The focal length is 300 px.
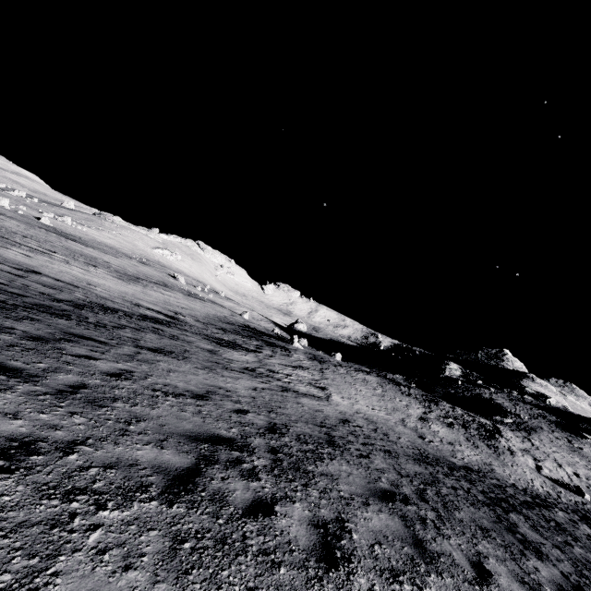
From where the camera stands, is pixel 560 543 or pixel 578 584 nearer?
pixel 578 584

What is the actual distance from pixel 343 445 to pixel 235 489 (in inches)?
224

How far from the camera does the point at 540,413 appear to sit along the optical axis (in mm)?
40750

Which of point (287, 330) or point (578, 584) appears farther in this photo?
point (287, 330)

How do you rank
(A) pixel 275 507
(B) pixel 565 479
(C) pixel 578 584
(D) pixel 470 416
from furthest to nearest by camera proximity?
1. (D) pixel 470 416
2. (B) pixel 565 479
3. (C) pixel 578 584
4. (A) pixel 275 507

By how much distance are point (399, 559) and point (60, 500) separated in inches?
179

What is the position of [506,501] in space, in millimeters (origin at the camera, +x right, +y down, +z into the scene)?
(7615, 7448, 10664)

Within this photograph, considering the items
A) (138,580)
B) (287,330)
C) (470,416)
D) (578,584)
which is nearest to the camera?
(138,580)

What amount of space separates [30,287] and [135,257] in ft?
200

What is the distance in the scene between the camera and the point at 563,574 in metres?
6.32

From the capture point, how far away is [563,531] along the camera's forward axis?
9.72m

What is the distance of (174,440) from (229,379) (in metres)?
6.63

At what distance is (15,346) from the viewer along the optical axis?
20.4 feet

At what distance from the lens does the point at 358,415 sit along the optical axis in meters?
16.2

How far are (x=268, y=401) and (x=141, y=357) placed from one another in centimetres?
458

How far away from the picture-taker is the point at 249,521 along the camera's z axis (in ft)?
12.6

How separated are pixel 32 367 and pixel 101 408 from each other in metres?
1.76

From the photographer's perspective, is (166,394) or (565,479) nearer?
(166,394)

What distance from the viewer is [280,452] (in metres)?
6.57

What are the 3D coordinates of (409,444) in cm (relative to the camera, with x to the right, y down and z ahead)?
(544, 712, 1410)

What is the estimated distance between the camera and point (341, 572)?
3.60 meters

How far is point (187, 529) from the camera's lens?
328cm

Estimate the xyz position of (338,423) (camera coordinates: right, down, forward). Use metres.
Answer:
(1.76, 5.25, 12.14)
